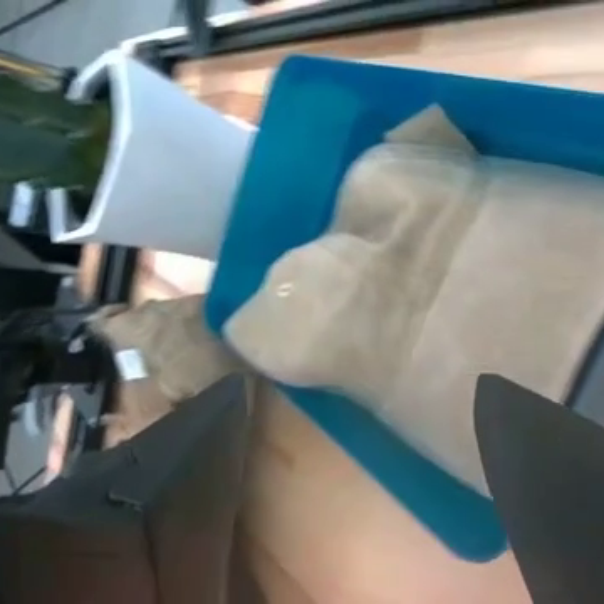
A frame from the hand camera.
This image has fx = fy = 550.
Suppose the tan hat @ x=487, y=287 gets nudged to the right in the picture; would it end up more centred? No.
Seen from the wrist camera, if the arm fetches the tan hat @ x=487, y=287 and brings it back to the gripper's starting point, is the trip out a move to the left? No.
